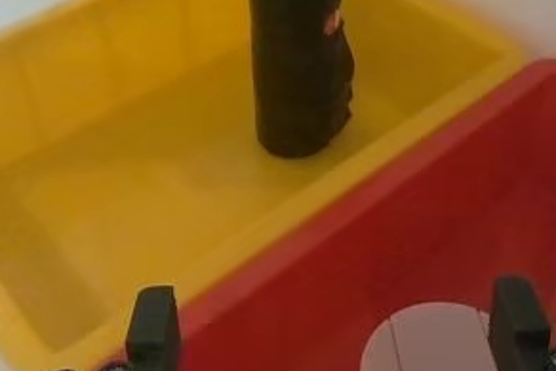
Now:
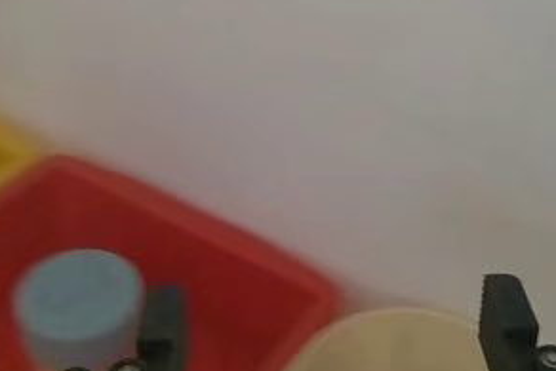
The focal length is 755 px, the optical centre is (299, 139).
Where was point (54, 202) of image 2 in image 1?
[536, 114]
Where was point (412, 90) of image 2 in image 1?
out of view
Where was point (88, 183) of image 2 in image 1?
out of view
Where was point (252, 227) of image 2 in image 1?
out of view
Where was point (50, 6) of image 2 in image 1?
out of view
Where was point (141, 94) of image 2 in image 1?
out of view
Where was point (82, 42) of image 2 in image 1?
out of view
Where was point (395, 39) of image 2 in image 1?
out of view
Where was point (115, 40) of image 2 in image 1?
out of view
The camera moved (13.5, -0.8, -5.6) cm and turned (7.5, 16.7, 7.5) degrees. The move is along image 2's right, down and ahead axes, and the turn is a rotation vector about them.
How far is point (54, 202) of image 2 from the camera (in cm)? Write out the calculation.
Match in image 1: (536, 114)
Lens distortion: small
Without the rotation = (536, 114) rotated by (-7.5, -16.7, -7.5) degrees = (311, 197)
Shift in x = 311 - 54 = 257 px
Pixels from centre = 311 - 299 = 12 px
Depth = (focal length × move right - pixels from centre × move ahead) / shift = (755 × 13.5 - 12 × (-5.6)) / 257 = (10192.5 - (-67.2)) / 257 = 10259.7 / 257 = 39.9 cm
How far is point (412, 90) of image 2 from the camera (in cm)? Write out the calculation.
Match in image 1: out of view, so can't triangulate
Depth ≈ 28.7 cm
